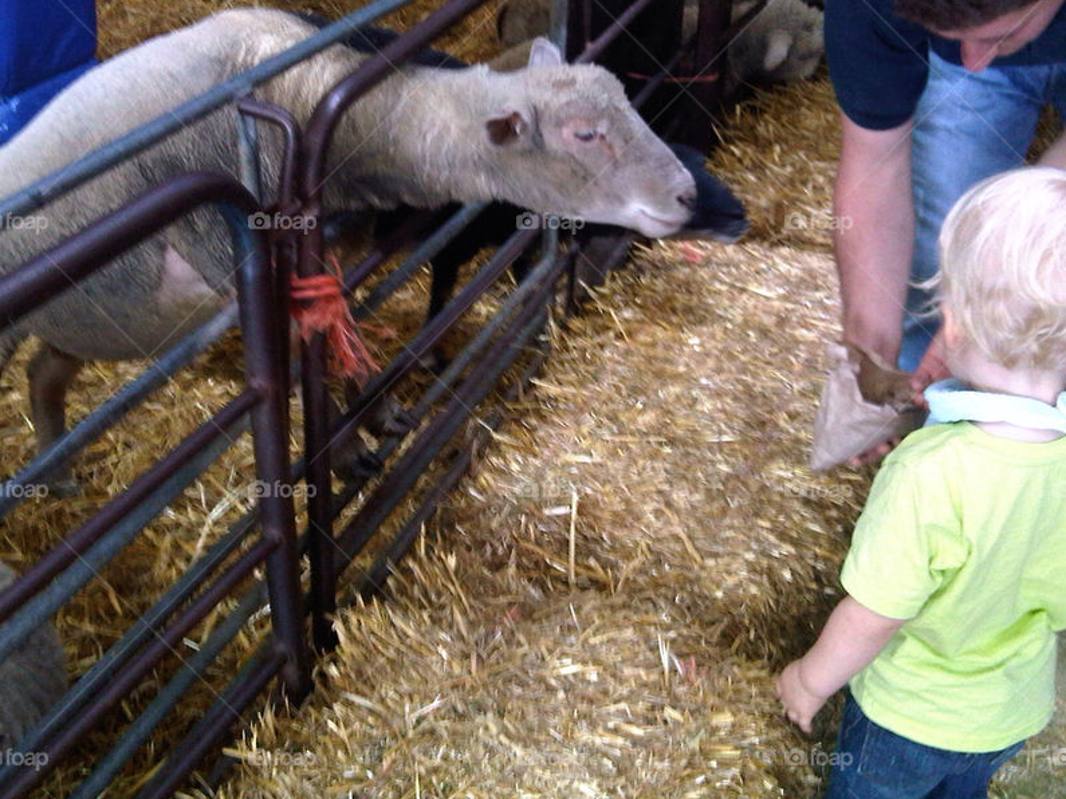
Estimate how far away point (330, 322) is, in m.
2.23
